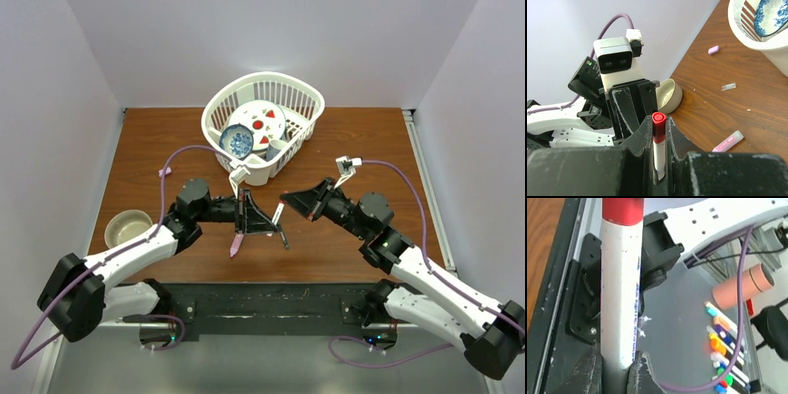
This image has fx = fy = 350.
1. Depth ordering question: pixel (551, 339) in front of the white-barrelled pen at pixel (617, 275) relative to the camera?
no
2. Which one is deeper in the image, pixel (555, 319) or pixel (630, 370)?
Pixel (555, 319), by depth.
3. Need depth of pixel (754, 267) from the camera. Roughly is fine.
33in, roughly.
